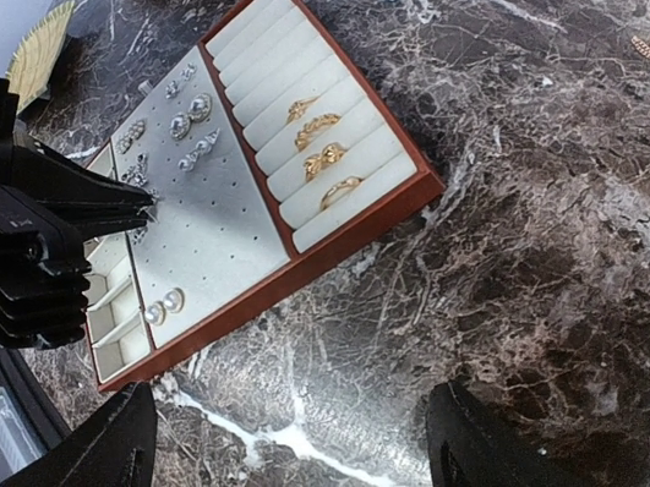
Prompt: Would pushing the sparkly silvery stud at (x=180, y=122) toward the gripper mean moving it leftward in the camera's view? Format: JSON
Response: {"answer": "no"}

Prompt: If a vertical line swept across the image from left to right, which would it hit last: the jewelry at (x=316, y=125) or the sparkly silvery stud? Format: JSON
Response: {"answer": "the jewelry"}

